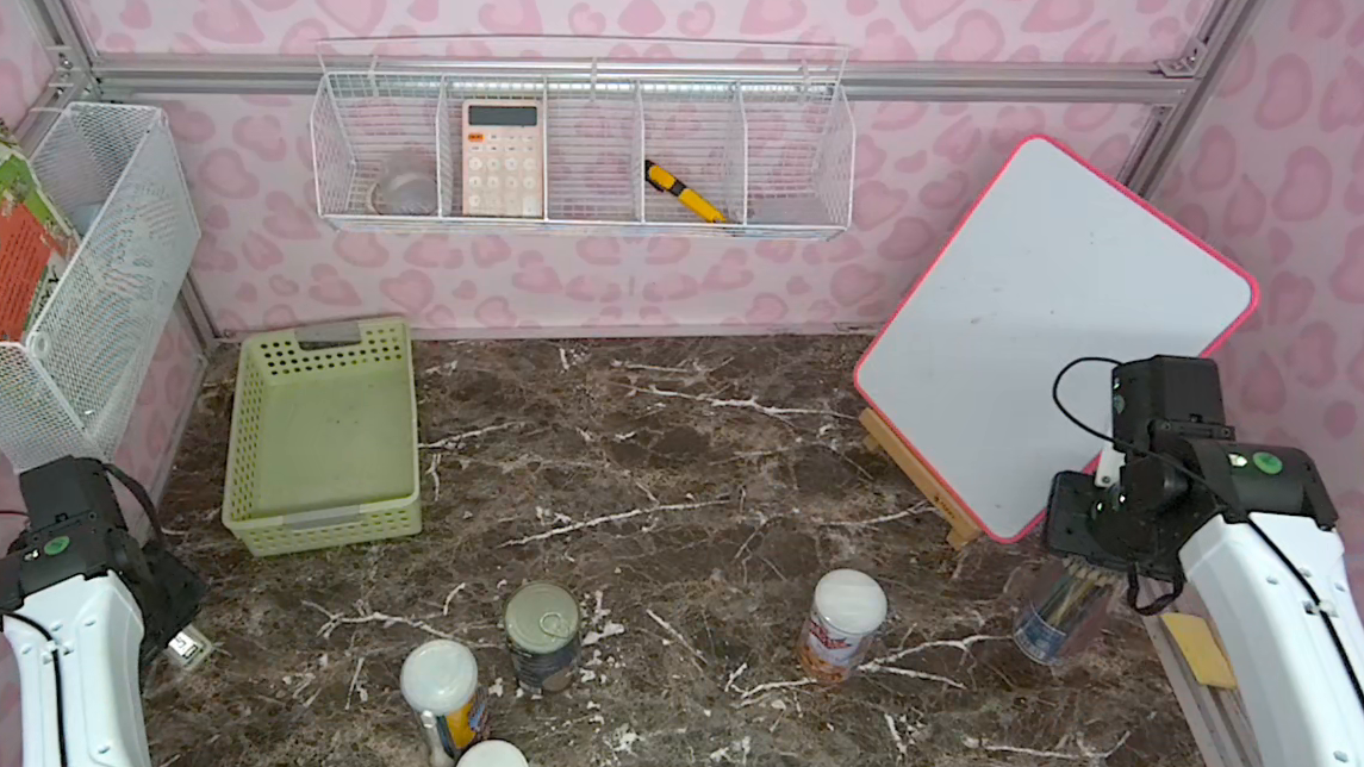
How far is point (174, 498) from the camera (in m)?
1.069
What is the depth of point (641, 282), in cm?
121.4
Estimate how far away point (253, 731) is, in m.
0.890
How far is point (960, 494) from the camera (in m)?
0.989
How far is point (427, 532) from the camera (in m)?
1.033
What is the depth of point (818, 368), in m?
1.197
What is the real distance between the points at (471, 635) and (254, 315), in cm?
59.0
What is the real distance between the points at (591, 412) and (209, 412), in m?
0.497
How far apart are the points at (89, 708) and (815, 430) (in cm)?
86.7
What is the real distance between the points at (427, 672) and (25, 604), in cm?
33.8
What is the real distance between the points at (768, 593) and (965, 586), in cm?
21.9
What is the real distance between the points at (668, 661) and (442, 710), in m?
0.272
